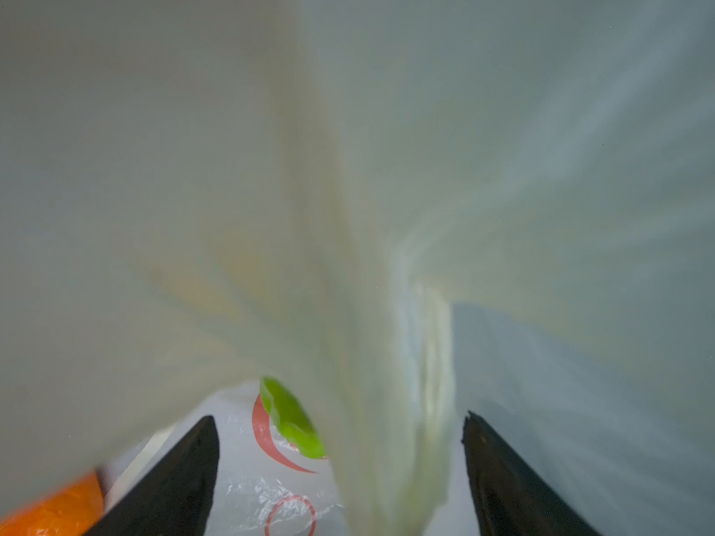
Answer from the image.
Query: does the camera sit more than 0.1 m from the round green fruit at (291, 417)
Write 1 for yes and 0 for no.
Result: 1
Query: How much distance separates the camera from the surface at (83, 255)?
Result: 0.206 m
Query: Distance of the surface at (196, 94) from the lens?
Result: 0.220 m
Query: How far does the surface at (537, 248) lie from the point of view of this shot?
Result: 0.204 m
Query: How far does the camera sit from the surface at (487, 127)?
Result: 0.213 m
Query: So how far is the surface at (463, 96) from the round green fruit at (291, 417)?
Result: 0.232 m
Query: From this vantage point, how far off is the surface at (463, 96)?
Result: 0.216 m
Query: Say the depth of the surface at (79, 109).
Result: 0.220 m
